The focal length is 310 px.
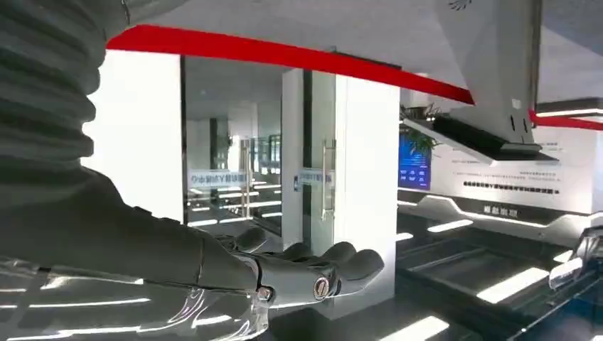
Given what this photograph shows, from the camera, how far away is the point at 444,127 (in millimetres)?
967

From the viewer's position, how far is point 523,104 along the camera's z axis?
0.949 metres
